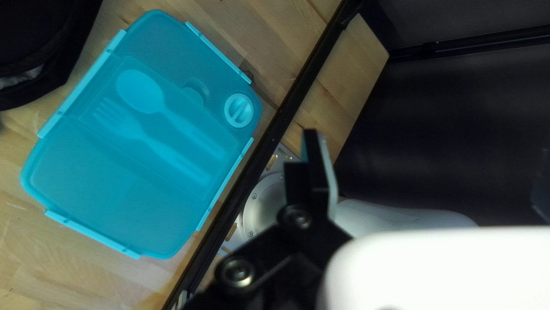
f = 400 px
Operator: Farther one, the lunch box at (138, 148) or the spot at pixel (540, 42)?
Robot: spot at pixel (540, 42)
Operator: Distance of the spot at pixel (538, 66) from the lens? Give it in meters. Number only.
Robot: 0.701
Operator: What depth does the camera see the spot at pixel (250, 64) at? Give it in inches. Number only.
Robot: 22.4
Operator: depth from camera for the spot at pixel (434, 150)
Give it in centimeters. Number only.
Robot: 81.8
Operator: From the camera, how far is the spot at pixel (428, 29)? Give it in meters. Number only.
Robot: 0.838
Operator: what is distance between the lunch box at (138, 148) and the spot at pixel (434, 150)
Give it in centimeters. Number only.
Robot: 62.7
